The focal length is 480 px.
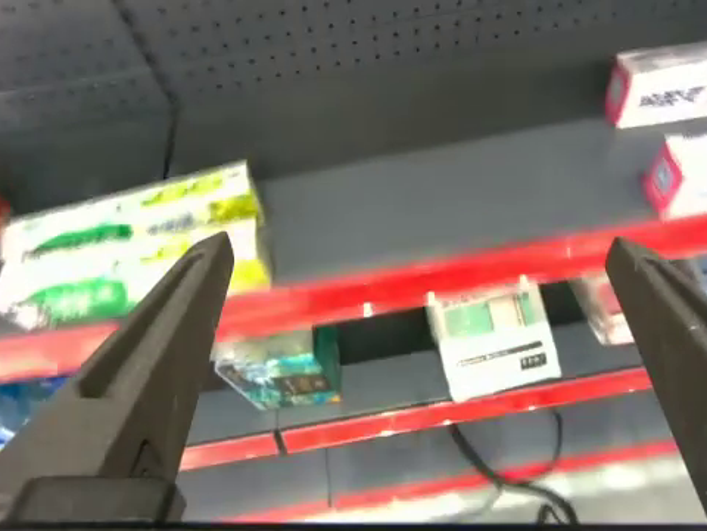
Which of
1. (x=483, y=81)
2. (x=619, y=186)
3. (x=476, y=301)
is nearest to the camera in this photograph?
(x=619, y=186)

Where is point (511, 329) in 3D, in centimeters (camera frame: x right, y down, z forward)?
(24.7, 10.0, 73.7)

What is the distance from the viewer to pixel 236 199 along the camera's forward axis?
450mm

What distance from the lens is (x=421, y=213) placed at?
46.1cm

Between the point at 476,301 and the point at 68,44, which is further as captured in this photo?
the point at 476,301

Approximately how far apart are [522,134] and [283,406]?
1.776ft

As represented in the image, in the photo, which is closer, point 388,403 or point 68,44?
point 68,44

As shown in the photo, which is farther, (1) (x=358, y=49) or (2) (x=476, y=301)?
(2) (x=476, y=301)

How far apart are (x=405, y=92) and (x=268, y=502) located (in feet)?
2.978

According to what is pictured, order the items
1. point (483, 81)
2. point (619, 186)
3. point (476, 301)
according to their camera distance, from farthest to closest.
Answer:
point (476, 301), point (483, 81), point (619, 186)

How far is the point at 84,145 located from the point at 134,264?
27.4 cm

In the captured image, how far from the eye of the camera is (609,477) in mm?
1067

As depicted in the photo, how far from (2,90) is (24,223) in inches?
9.33

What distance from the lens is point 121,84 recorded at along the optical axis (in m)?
0.598

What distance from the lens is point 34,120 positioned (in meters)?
0.625

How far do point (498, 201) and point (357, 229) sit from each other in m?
0.137

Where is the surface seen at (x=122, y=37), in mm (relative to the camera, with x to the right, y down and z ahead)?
(-255, -253, 564)

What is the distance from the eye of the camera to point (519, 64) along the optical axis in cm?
56.5

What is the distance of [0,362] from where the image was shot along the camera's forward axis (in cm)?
46.7

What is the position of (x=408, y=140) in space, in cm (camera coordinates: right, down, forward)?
(6.1, -13.3, 52.1)

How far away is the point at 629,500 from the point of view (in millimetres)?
1039

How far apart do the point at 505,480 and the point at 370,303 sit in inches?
31.12

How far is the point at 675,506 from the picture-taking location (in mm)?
1020
